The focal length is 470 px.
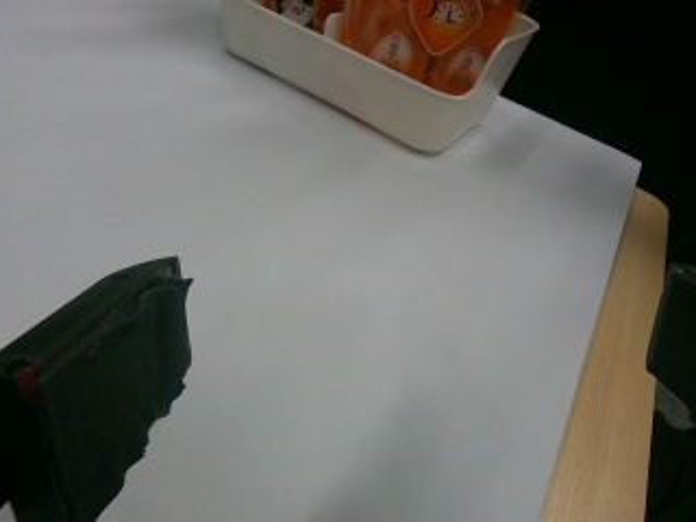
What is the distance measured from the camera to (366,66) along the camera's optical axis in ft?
1.083

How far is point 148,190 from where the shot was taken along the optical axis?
0.252m

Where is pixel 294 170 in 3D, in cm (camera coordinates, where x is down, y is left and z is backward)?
(-5.6, 3.3, -29.8)

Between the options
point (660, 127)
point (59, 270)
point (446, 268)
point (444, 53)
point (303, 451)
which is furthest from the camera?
point (660, 127)

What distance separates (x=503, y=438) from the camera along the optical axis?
7.50 inches

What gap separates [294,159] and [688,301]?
260 millimetres

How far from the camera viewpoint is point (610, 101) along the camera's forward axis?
48.4 centimetres

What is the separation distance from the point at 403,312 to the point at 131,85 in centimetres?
24.5

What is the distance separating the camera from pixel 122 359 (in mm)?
69

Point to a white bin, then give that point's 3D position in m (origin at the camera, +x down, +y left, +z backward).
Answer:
(381,81), at (-0.126, -0.024, -0.331)

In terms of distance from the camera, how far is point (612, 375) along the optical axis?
0.260 m

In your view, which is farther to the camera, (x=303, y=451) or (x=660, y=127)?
(x=660, y=127)

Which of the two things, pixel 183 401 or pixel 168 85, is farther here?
pixel 168 85

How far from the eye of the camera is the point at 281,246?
244 millimetres

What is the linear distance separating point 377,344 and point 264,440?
0.217 feet

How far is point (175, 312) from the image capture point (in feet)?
0.266

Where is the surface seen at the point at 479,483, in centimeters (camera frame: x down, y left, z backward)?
(8.4, -5.0, -17.4)

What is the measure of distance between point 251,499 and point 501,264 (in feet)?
0.630
